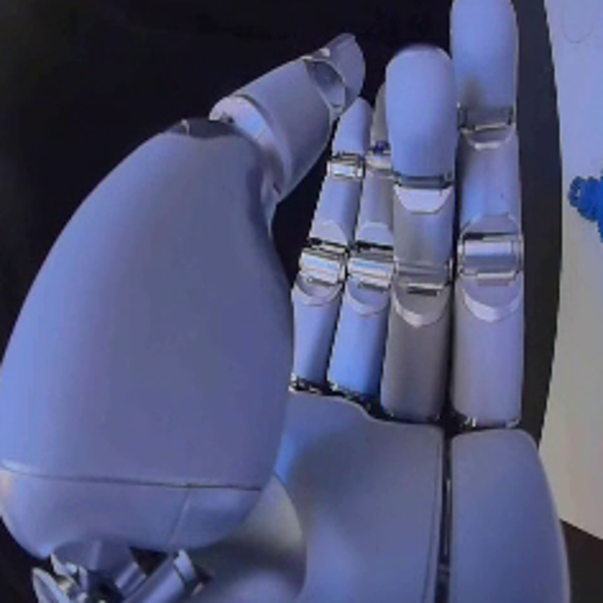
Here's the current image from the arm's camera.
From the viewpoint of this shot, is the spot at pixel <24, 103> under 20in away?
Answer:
no
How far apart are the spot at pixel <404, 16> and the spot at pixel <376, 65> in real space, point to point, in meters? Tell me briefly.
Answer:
The straight-line distance between the spot at pixel <404, 16> and the spot at pixel <376, 65> is 0.127m.
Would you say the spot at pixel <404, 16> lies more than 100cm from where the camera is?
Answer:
no
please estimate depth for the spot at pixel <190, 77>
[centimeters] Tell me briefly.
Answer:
In this image, the depth of the spot at pixel <190, 77> is roughly 60.4cm.
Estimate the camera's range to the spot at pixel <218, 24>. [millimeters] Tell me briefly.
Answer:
The spot at pixel <218, 24> appears at a camera distance of 613mm.
